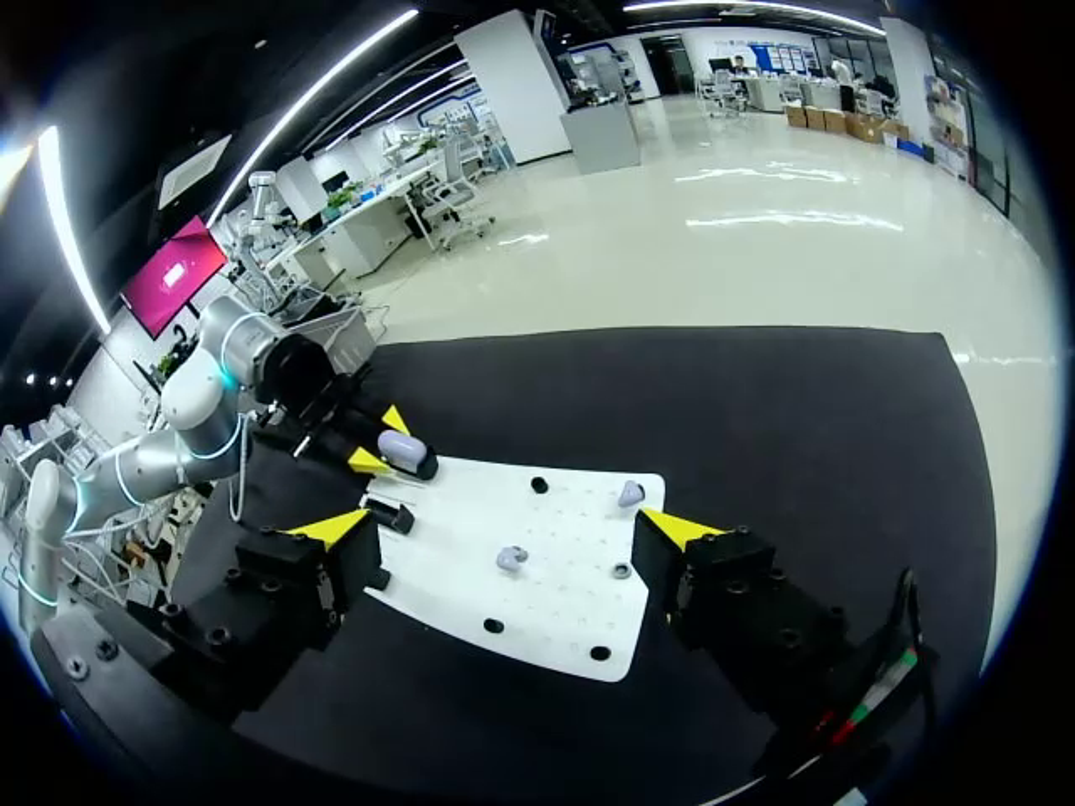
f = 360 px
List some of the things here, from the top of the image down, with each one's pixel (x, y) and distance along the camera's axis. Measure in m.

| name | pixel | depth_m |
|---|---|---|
| white office chair | [450, 207] | 2.765 |
| white desk | [356, 242] | 3.326 |
| gray cylindrical object | [237, 336] | 0.317 |
| gray plastic part | [402, 450] | 0.310 |
| gray plastic part | [632, 494] | 0.222 |
| gray plastic part | [509, 558] | 0.241 |
| white perforated board | [516, 561] | 0.239 |

